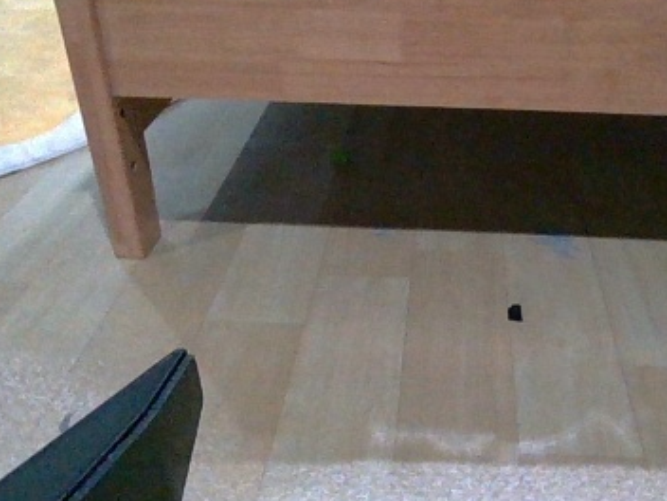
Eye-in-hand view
Input: How long would a straight line from the corner leg at column 110, row 120 to the point at column 220, row 65 be in inches? A rough figure will do.
Output: About 6 in
Input: Does the point at column 307, row 426 sit beyond the 22 in mark from the camera?
Output: Yes
Input: How far is the corner leg at column 110, row 120 from me, looking through this camera in inches? A rough figure will do.
Output: About 35 in
Input: distance the point at column 173, row 420 and the point at column 307, row 426
I need it in inches. A rough figure will do.
Output: About 27 in
Input: how much further is the point at column 105, row 238 than the point at column 450, row 65 from the cam
I need it in inches. A rough figure will do.
Output: About 10 in
